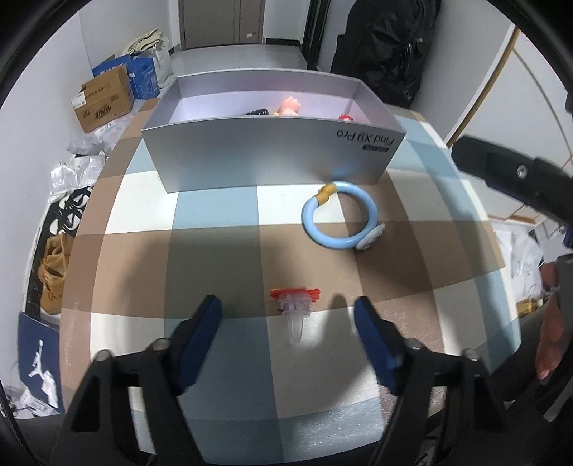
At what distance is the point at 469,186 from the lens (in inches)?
8.19

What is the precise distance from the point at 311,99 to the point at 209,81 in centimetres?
10.2

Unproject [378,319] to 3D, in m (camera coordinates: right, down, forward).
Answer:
(0.040, 0.032, 0.085)

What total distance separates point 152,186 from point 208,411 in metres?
0.169

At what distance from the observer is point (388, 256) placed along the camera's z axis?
15.0 cm

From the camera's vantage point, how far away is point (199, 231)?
0.467 ft

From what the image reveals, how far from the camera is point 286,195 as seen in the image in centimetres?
16.4

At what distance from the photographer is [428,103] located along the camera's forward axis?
34.6 centimetres

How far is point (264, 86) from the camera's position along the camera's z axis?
16.8 cm

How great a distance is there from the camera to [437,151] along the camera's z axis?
0.755ft

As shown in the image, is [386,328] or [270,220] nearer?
[386,328]

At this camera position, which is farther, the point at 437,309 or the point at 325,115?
the point at 325,115

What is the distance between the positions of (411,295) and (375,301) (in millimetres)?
32

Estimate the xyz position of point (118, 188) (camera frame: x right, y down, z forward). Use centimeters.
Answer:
(-14.8, -5.0, 15.0)

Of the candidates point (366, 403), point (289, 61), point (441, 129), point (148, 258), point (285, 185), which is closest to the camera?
point (366, 403)

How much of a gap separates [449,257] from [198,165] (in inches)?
8.48

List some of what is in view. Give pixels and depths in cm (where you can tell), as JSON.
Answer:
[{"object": "light blue bracelet", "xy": [339, 220]}, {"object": "grey box", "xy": [271, 151], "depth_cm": 13.5}]

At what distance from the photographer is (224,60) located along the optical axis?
1228 millimetres
